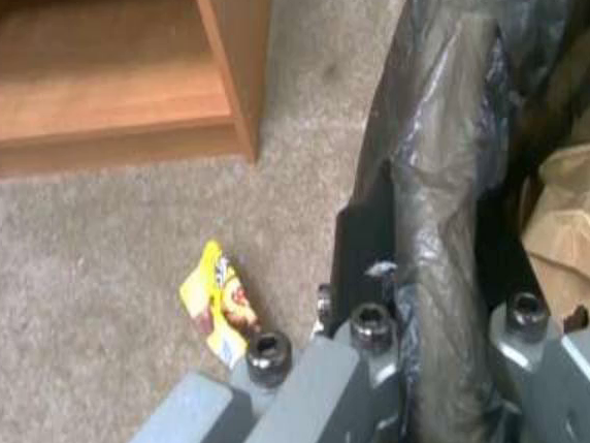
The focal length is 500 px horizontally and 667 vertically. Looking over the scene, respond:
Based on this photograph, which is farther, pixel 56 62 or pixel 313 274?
pixel 56 62

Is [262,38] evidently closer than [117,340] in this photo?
No

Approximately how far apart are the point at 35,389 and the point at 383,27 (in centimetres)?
55.5

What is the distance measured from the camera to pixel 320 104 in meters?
0.68

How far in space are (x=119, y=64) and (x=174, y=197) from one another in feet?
0.51

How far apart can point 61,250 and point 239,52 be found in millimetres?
283

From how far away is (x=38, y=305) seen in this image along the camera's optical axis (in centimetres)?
61.6

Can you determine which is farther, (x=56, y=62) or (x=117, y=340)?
(x=56, y=62)

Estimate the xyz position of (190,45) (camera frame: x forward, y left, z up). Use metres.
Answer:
(0.671, 0.135, 0.172)

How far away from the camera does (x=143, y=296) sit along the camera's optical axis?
59.8 centimetres

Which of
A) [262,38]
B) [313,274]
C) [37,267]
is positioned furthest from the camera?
[262,38]

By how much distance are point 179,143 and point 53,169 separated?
0.586 ft

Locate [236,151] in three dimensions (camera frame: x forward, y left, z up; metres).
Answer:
(0.666, 0.074, 0.068)

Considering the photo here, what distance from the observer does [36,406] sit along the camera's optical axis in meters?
0.56

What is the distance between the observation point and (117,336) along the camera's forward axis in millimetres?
581

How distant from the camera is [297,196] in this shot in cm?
62.1

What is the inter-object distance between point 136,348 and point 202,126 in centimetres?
20.2

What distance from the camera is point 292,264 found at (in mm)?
582

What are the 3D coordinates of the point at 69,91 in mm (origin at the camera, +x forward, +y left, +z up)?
(668, 284, 124)

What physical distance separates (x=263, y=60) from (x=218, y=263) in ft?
0.91

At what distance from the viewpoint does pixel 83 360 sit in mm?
576

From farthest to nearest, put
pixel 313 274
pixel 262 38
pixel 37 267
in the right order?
1. pixel 262 38
2. pixel 37 267
3. pixel 313 274

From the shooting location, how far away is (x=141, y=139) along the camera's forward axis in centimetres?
66.0
